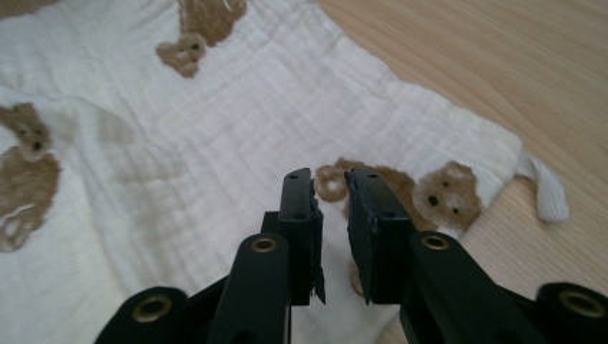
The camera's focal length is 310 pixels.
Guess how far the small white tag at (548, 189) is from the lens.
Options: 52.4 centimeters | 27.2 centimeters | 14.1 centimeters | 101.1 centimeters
14.1 centimeters
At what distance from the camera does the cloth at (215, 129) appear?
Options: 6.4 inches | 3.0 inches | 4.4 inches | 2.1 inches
6.4 inches
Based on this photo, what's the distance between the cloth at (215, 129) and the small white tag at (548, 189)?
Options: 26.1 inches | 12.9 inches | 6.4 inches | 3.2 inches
6.4 inches
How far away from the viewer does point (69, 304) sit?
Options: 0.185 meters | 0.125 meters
0.125 meters
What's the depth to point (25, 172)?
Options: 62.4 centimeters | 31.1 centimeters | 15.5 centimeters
15.5 centimeters
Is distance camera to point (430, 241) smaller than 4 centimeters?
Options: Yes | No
No
